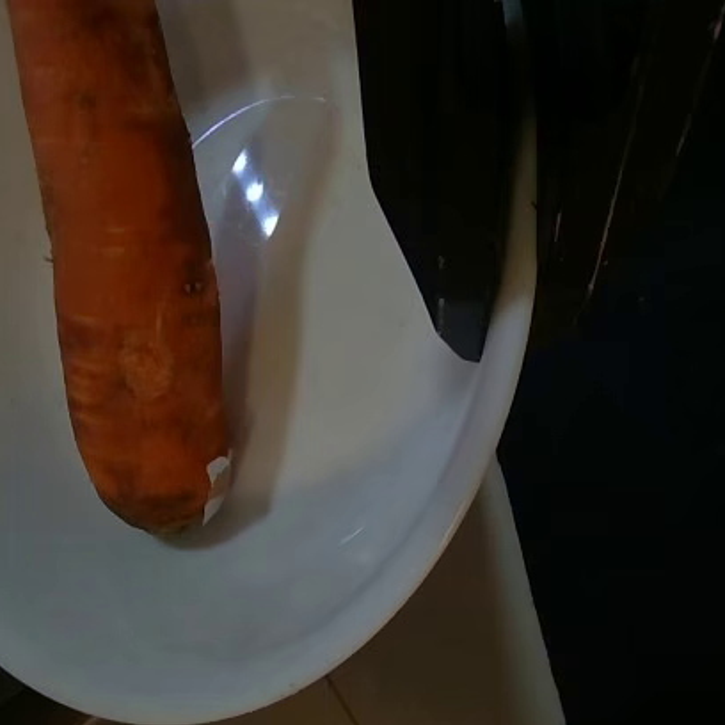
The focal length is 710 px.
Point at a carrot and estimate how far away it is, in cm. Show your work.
Pixel: (119, 267)
Edges: (55, 273), (211, 248)
Span in pixels = √((211 − 55)² + (273 − 248)²) = 158 px
Physical span ≈ 2.7 cm
Distance = focal length × physical span ÷ span in pixels = 710 × 2.7 ÷ 158 = 12.1 cm
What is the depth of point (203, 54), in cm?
14.8
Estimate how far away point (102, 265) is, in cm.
11.9
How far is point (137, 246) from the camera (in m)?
0.119
